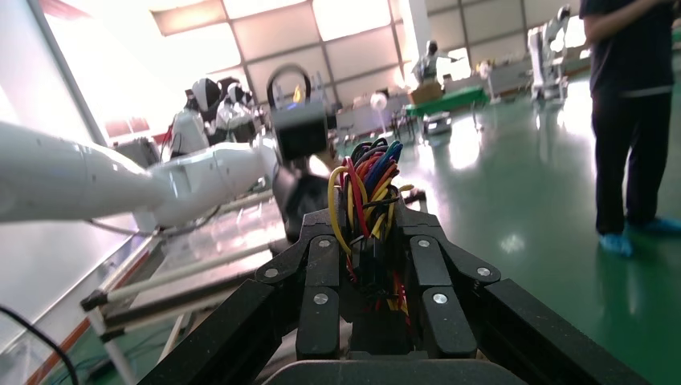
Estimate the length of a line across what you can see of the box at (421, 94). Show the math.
Physical span ~ 54.9 cm
Edges: (409, 98), (441, 88)
Span in pixels = sqrt((441 - 409)**2 + (98 - 88)**2) = 34 px
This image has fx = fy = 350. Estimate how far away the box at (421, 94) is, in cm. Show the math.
Distance from the camera = focal length * physical span / span in pixels = 350 * 54.9 / 34 = 565.1 cm
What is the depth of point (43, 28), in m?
3.531
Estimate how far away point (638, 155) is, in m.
1.873
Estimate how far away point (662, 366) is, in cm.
127.8
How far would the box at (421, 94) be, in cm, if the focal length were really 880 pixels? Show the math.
Distance from the camera = focal length * physical span / span in pixels = 880 * 54.9 / 34 = 1420.9 cm
